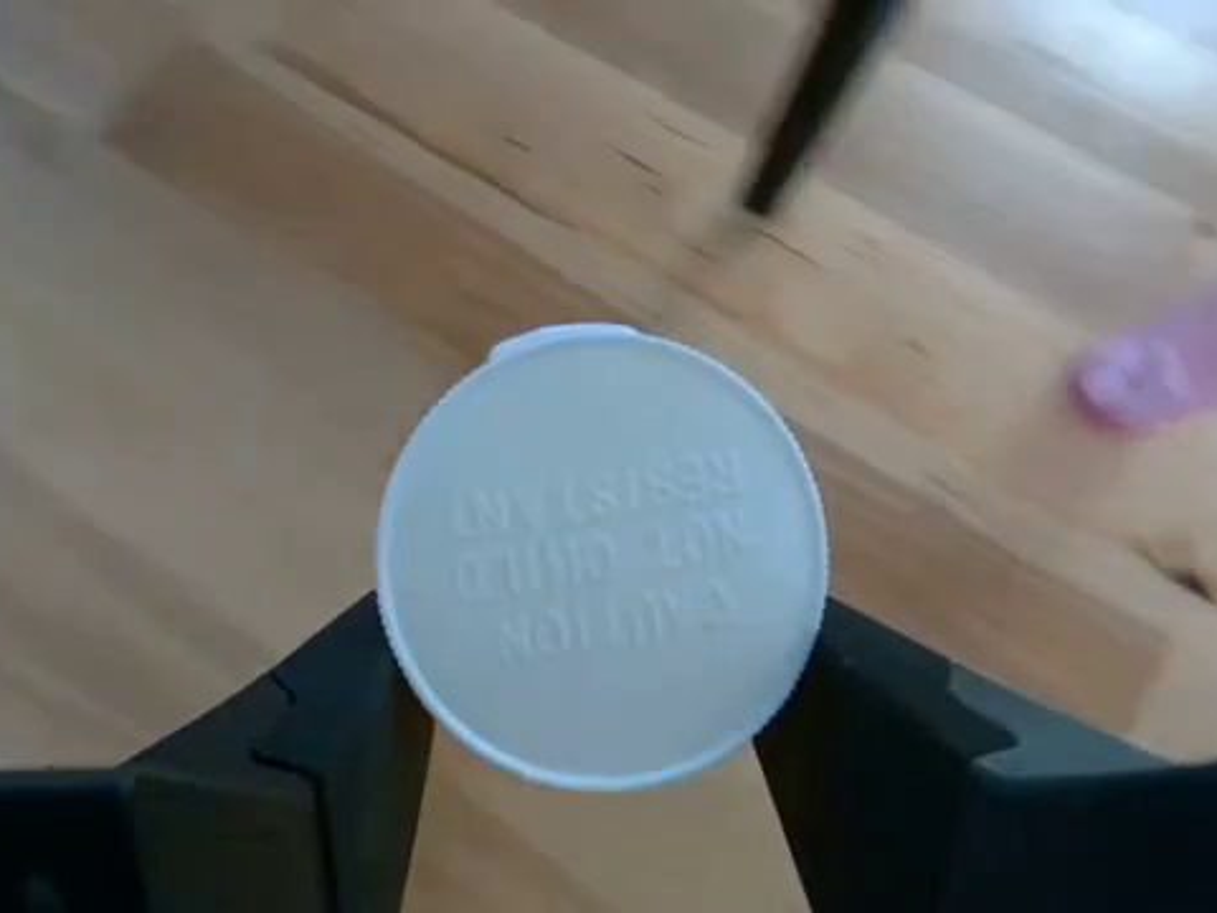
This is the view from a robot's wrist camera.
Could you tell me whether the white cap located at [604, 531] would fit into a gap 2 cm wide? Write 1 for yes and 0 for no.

0

